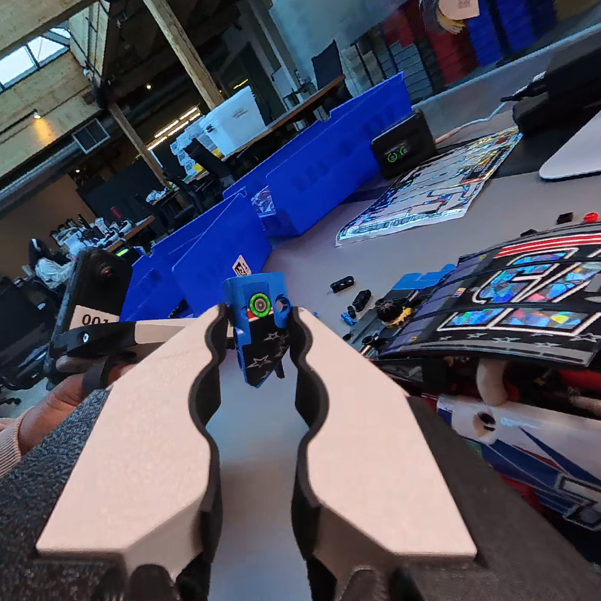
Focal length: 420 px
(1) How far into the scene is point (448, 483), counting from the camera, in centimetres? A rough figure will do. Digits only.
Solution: 7
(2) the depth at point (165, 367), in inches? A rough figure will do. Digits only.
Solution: 4
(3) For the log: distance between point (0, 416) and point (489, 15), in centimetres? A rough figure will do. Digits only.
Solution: 608
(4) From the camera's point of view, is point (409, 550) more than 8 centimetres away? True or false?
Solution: False
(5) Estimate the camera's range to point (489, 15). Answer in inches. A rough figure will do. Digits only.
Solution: 174
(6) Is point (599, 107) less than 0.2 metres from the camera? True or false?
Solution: False
